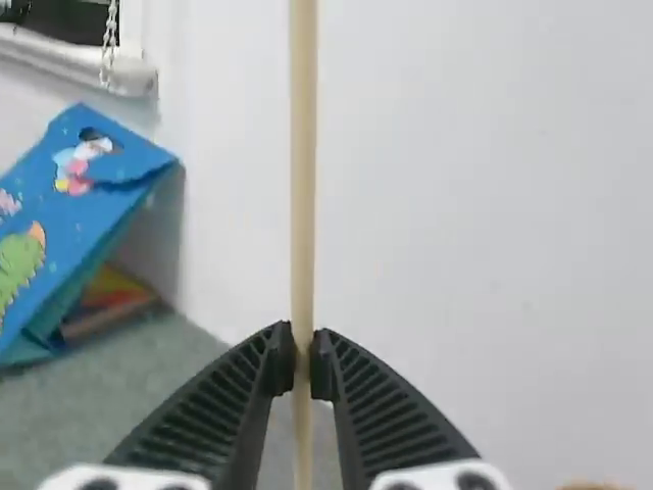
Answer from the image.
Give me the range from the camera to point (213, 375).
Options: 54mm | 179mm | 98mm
98mm
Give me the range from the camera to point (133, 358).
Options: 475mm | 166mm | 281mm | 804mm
475mm
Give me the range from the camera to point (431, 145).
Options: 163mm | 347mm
347mm
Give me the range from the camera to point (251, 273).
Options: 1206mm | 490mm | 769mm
490mm
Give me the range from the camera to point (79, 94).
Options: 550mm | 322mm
550mm
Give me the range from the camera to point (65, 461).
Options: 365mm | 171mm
365mm
